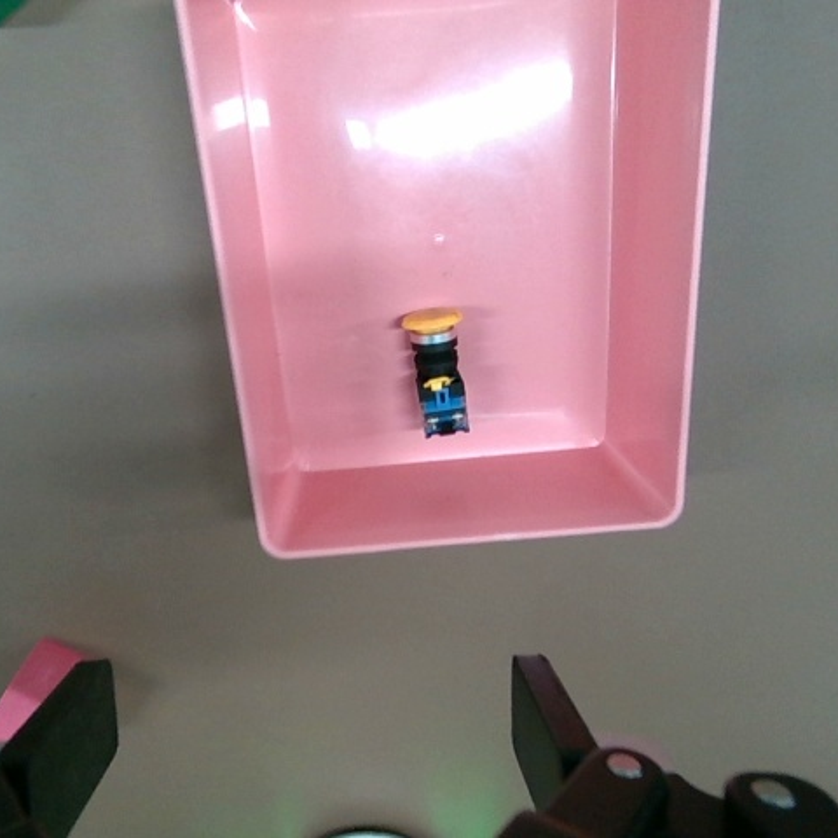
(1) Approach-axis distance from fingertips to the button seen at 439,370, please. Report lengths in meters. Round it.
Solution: 0.27 m
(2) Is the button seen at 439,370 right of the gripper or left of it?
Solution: Right
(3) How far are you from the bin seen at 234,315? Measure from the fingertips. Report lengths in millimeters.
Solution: 225 mm
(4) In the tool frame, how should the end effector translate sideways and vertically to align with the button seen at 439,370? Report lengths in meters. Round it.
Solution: Right: 0.06 m, then up: 0.06 m
